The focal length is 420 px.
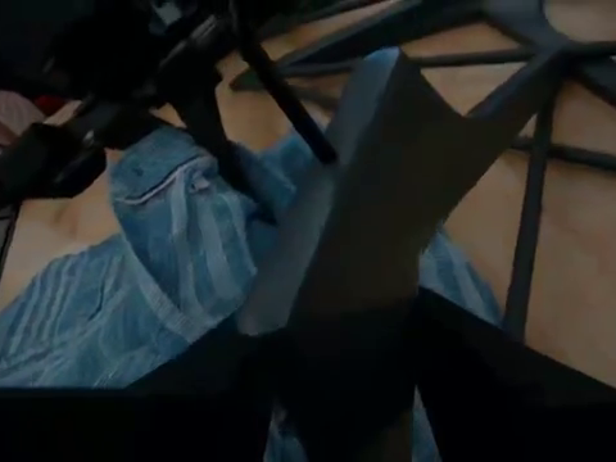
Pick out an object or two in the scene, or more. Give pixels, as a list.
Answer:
- dark grey hanger (370, 180)

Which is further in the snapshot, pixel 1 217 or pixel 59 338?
pixel 1 217

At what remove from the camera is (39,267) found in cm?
47.0

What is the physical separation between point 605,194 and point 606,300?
2.52 inches

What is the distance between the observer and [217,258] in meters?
0.197

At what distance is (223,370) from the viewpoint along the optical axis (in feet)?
0.204

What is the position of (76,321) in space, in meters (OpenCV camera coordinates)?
(-0.204, 0.079, 0.358)

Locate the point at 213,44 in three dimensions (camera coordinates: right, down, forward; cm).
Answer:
(-5.7, -11.3, 24.8)

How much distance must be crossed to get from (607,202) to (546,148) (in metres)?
0.049

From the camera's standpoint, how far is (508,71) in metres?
0.310

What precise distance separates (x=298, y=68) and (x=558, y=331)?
31.3 centimetres

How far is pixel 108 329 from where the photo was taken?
0.857 ft

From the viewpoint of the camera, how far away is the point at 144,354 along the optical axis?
23.4cm

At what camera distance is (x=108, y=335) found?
25.8 centimetres

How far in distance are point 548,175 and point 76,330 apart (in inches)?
14.67

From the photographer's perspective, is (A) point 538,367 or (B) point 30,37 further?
(B) point 30,37

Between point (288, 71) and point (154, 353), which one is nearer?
point (154, 353)

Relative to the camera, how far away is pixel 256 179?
24.3cm
